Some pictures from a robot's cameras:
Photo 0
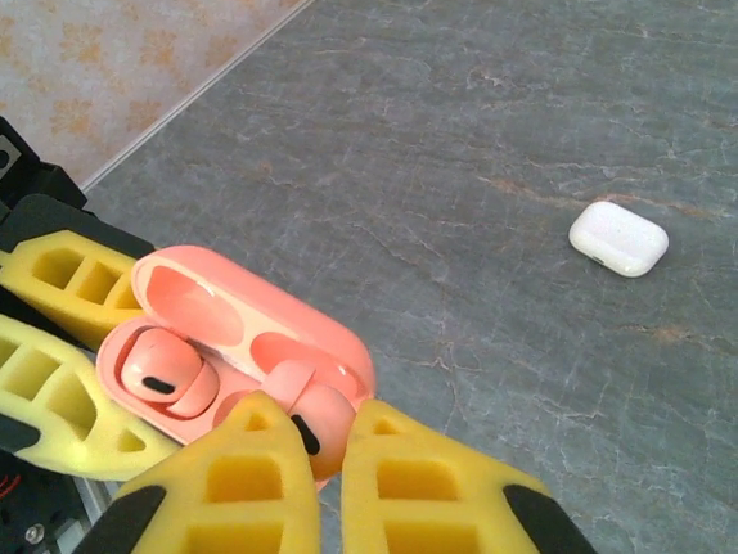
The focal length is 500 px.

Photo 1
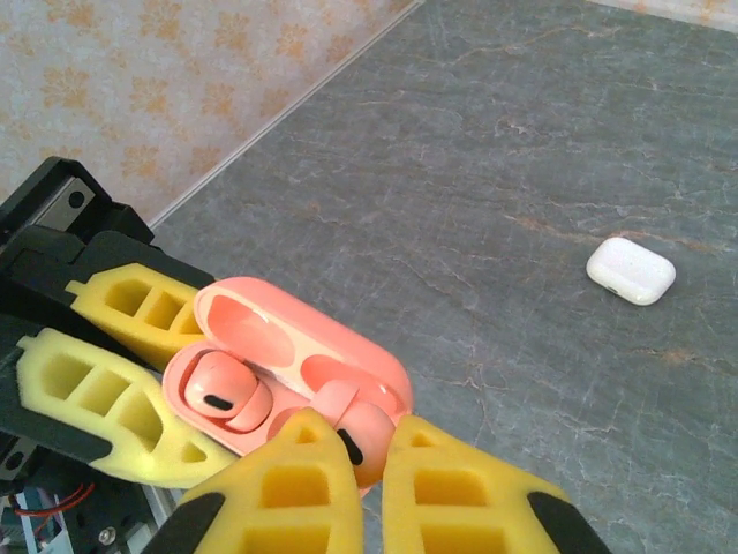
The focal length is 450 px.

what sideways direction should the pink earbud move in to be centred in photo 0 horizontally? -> right
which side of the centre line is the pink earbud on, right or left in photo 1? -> left
